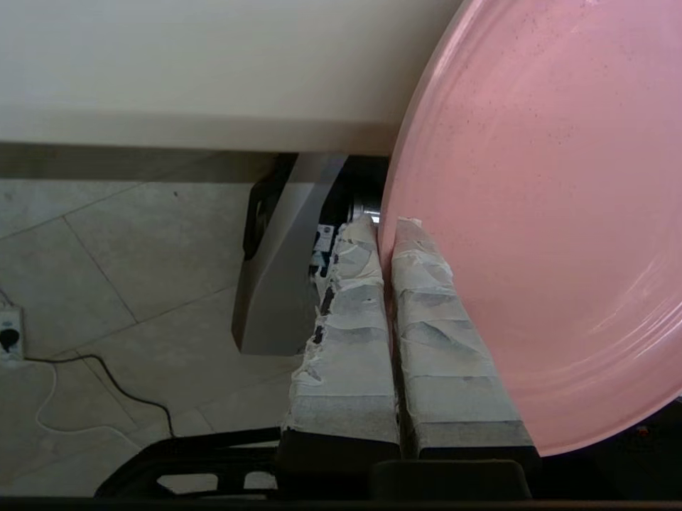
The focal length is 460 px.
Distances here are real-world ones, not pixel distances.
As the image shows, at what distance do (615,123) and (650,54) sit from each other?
0.024 m

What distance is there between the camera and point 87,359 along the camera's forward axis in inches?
47.48

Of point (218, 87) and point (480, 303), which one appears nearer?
point (218, 87)

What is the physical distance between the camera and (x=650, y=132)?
168mm

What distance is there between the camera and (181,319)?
121.1 cm

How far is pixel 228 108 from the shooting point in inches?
6.04

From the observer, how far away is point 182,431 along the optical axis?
4.547ft

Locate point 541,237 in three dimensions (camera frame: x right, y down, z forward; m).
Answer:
(0.075, -0.007, 0.172)

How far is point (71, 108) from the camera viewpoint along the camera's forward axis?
0.144 metres

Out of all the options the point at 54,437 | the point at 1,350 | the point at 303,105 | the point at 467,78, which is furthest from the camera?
the point at 54,437

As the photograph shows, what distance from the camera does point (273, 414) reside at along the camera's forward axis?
4.683 ft

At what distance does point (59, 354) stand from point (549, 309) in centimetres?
131.1

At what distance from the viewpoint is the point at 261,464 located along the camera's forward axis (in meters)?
0.285

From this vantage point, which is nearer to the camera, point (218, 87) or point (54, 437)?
point (218, 87)

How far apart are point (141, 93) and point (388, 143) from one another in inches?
3.32

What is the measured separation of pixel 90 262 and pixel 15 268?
16.3cm

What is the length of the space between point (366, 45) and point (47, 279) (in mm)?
1181

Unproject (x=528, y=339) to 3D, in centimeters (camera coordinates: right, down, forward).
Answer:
(7.7, 3.5, 18.9)

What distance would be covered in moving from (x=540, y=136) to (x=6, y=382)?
145.0 cm

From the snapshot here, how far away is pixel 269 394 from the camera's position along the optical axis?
139.1 cm

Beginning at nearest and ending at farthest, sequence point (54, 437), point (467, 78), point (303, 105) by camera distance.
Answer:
point (467, 78), point (303, 105), point (54, 437)

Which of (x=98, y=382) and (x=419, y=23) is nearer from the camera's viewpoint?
(x=419, y=23)

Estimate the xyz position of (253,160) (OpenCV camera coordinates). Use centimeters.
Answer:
(-19.8, -21.5, 105.1)
